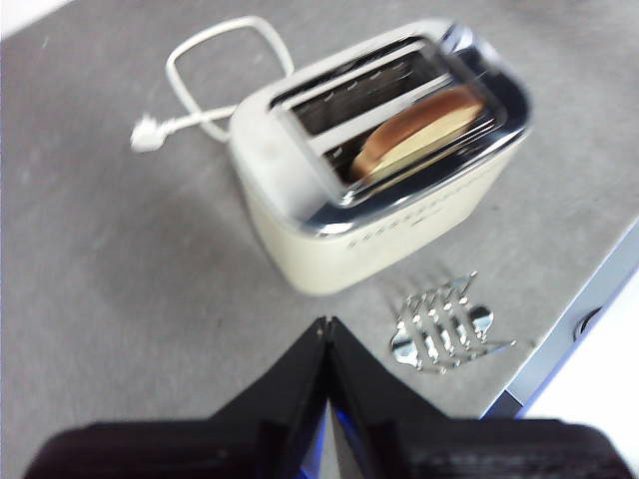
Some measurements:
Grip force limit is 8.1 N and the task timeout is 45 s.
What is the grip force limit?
8.1 N
Compared to the surface at <478, 408>, how much farther from the lens is the surface at <608, 215>? Tell me briefly.
Around 0.090m deeper.
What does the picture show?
A cream and silver toaster holding a slice of bread sits on a grey surface, with its white cord behind it, shiny metal utensils in front and a dark gripper at the bottom edge.
From where this photo was taken, how far away is the surface at <439, 302>? Tell me briefly.
Somewhere near 0.498m.
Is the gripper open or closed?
The gripper is closed.
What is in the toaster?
A slice of bread
